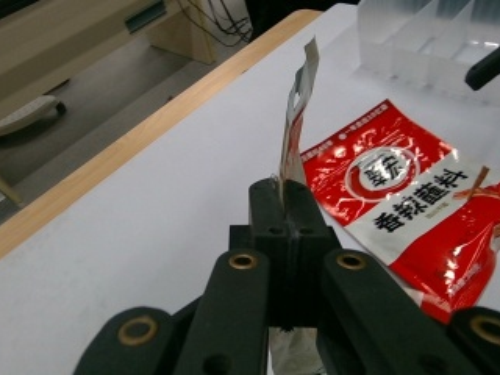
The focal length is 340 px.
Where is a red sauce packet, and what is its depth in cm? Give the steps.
Location: (389, 178)
Edges: (358, 121), (494, 261)
Span in the image = sqrt((494 - 358)^2 + (261 - 121)^2) = 195 px
Physical span: about 20.6 cm
Depth = focal length * physical span / span in the image = 340 * 20.6 / 195 = 35.9 cm
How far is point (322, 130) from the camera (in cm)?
44.9
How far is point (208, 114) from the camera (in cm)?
52.0
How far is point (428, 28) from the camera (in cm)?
52.1
